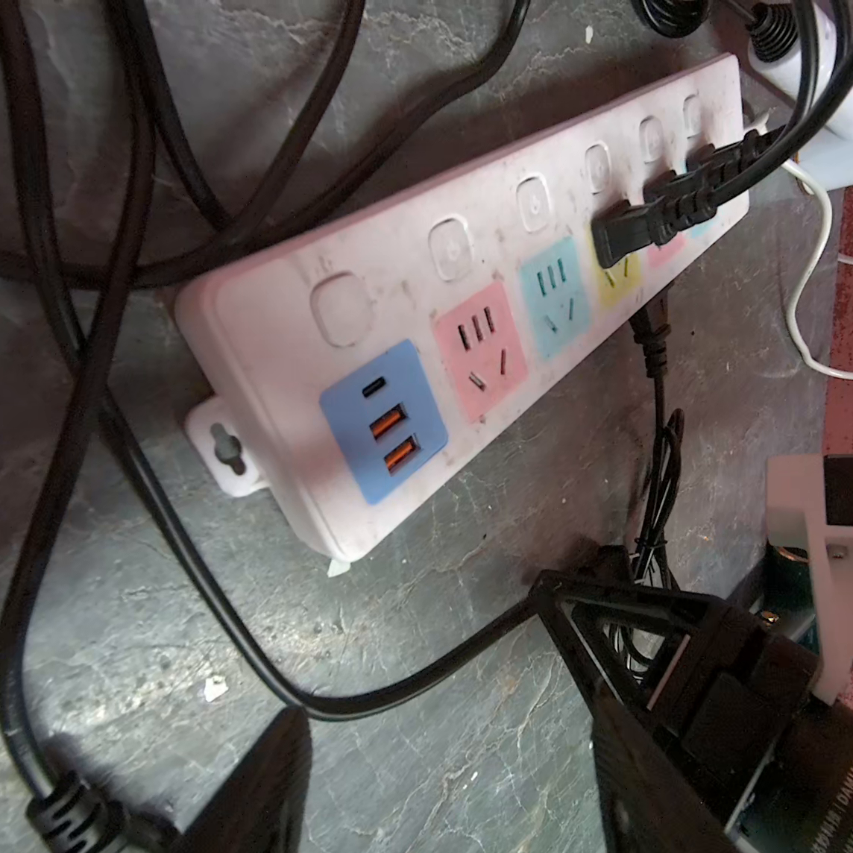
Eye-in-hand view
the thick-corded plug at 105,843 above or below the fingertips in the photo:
Below.
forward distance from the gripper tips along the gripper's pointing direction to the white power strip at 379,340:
7 cm.
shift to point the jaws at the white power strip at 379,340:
Left 2 cm / up 5 cm.
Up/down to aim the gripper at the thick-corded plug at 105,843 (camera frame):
Down.
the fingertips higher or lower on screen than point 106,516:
Lower.
